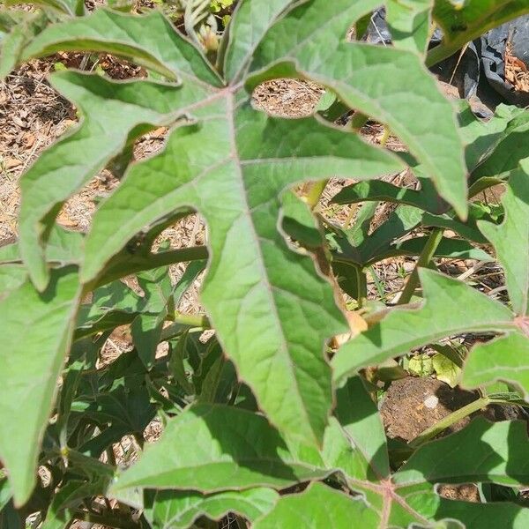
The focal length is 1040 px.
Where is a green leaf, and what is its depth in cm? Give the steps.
Pixel: (253, 242)
Edges: (205, 101), (314, 440)
Apparent size = sqrt((314 - 205)^2 + (440 - 101)^2) = 356 px
True size ≈ 14.0 cm
Depth = focal length * true size / apparent size = 1040 * 14.0 / 356 = 40.9 cm
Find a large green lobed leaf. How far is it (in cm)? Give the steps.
Pixel: (221, 454)
Edges: (117, 479), (316, 452)
Apparent size = sqrt((316 - 117)^2 + (479 - 452)^2) = 201 px
True size ≈ 9.2 cm
Depth = focal length * true size / apparent size = 1040 * 9.2 / 201 = 47.6 cm
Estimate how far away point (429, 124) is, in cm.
39.3
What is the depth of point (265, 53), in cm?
44.4
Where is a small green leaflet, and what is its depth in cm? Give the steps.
Pixel: (423, 324)
Edges: (331, 362), (499, 302)
Apparent size = sqrt((499 - 331)^2 + (362 - 302)^2) = 178 px
True size ≈ 7.8 cm
Depth = focal length * true size / apparent size = 1040 * 7.8 / 178 = 45.6 cm
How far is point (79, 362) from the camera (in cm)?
60.2
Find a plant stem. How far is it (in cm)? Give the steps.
Pixel: (455, 419)
Edges: (408, 443), (503, 398)
Apparent size = sqrt((503 - 408)^2 + (443 - 398)^2) = 105 px
True size ≈ 6.1 cm
Depth = focal length * true size / apparent size = 1040 * 6.1 / 105 = 60.4 cm
